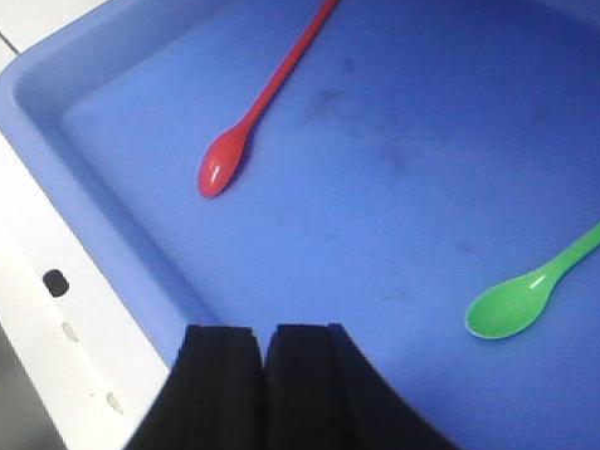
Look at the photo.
Of the red spoon near x=267, y=97 and the green spoon near x=566, y=264, the more remote from the camera is the red spoon.
In camera coordinates, the spot at pixel x=350, y=44 has a depth of 32.2 centimetres.
Out of the spot at pixel x=594, y=86 and the spot at pixel x=488, y=5, closest to the camera is the spot at pixel x=594, y=86.
The distance of the spot at pixel x=588, y=120 from the red spoon near x=267, y=97 is about 14.1 centimetres.
